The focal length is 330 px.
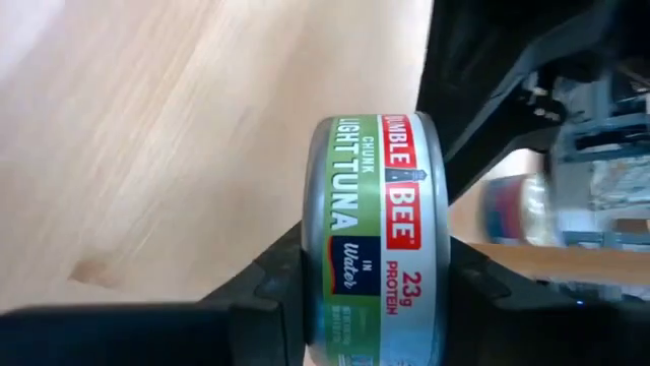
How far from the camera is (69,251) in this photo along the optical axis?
0.120 meters

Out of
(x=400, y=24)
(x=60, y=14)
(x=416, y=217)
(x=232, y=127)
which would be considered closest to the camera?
(x=416, y=217)

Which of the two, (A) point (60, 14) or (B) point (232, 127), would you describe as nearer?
(A) point (60, 14)

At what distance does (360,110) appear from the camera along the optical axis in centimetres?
23.8

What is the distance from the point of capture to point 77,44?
5.05 inches

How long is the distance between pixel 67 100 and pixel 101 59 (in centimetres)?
2.2

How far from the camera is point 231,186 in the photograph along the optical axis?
16.6 cm

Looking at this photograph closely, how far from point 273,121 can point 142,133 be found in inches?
2.71

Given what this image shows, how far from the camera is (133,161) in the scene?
13.7 centimetres

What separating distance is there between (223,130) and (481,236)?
0.975 ft

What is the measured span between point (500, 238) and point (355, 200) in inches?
12.40

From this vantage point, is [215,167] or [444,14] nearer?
[444,14]

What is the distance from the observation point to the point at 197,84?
6.27 inches

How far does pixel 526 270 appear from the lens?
0.214 m

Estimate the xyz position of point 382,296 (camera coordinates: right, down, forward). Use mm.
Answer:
(14, 26, 76)

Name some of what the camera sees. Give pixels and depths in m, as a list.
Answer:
- tuna can (376, 234): 0.077 m

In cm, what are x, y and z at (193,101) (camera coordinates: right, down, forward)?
(-6.2, -3.8, 15.7)

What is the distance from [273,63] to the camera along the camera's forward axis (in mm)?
191
